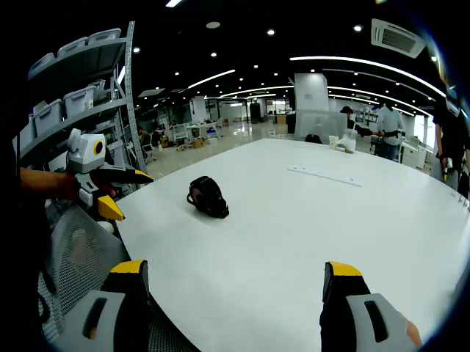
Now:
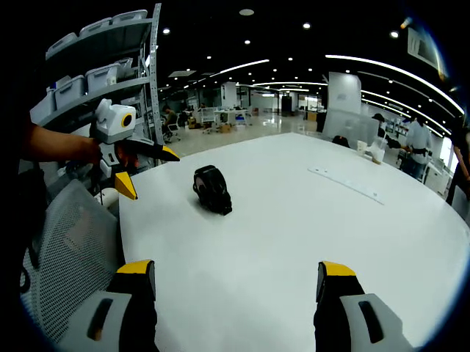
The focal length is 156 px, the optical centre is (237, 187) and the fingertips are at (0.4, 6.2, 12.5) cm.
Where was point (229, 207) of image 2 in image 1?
[226, 211]
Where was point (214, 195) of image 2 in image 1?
[212, 201]
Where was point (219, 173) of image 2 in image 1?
[213, 181]
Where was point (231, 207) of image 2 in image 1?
[228, 210]
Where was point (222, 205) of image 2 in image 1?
[220, 210]
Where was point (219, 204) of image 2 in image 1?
[218, 209]
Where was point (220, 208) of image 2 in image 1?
[219, 213]
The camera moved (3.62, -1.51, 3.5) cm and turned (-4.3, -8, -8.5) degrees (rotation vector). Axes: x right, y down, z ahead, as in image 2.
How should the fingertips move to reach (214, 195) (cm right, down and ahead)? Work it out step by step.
Match in image 1: (212, 201)
Lens distortion: small
Corrected for the turn = (212, 201) rotated by (4.3, 8, 8.5) degrees = (233, 187)
Disparity in x = 233 - 214 = 19 px
Pixels from centre = 233 - 237 = -4 px
Depth = (focal length * move right - pixels from centre * move ahead) / disparity = (156 * 3.62 - (-4) * 3.5) / 19 = (564.72 - (-14)) / 19 = 578.72 / 19 = 30.5 cm
Right of the camera = (x - centre x) * depth / focal length = (214 - 237) * 30.5 / 156 = -4.5 cm
Down from the camera = (y - centre y) * depth / focal length = (195 - 187) * 30.5 / 156 = 1.6 cm
From the fingertips = (right, down, depth) - fingertips = (-4.5, 1.6, 30.5) - (0.4, 6.2, 12.5) = (-4.9, -4.6, 18.0) cm
Is that point where the fingertips would close? no
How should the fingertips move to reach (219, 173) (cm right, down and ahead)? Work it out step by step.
Match in image 1: (213, 181)
Lens distortion: small
Corrected for the turn = (213, 181) rotated by (4.3, 8, 8.5) degrees = (237, 168)
Disparity in x = 237 - 219 = 18 px
Pixels from centre = 237 - 237 = 0 px
Depth = (focal length * move right - pixels from centre * move ahead) / disparity = (156 * 3.62 - 0 * 3.5) / 18 = (564.72 - 0) / 18 = 564.72 / 18 = 31.4 cm
Right of the camera = (x - centre x) * depth / focal length = (219 - 237) * 31.4 / 156 = -3.6 cm
Down from the camera = (y - centre y) * depth / focal length = (173 - 187) * 31.4 / 156 = -2.8 cm
From the fingertips = (right, down, depth) - fingertips = (-3.6, -2.8, 31.4) - (0.4, 6.2, 12.5) = (-4.0, -9.0, 18.9) cm
Is that point where the fingertips would close? no
